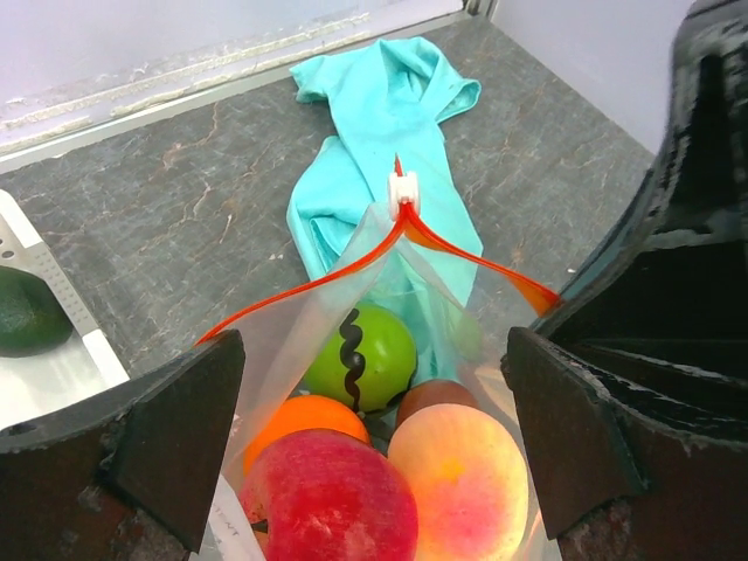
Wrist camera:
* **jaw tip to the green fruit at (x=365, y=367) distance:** 5.7 in
